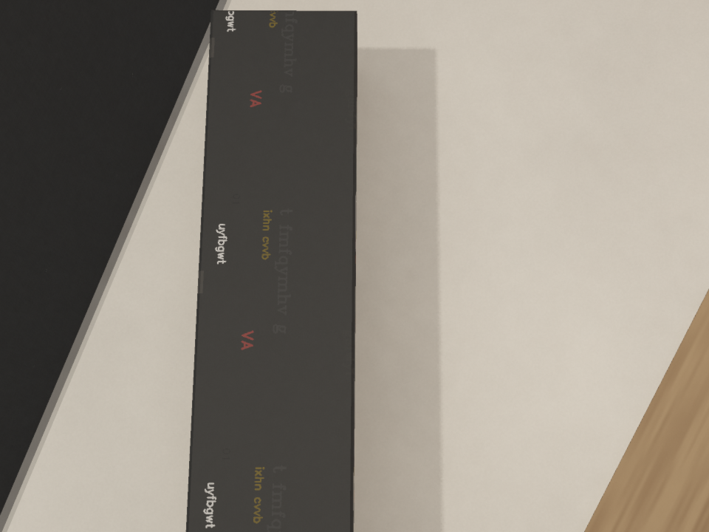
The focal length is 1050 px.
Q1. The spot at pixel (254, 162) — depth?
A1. 11.4in

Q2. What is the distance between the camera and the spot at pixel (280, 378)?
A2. 10.8in

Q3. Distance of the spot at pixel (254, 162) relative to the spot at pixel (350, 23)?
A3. 2.0in

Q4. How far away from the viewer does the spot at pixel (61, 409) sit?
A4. 12.2in

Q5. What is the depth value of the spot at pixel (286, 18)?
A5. 11.9in

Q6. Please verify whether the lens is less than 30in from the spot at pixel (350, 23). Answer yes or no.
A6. yes

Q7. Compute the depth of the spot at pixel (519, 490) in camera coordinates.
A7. 12.0in

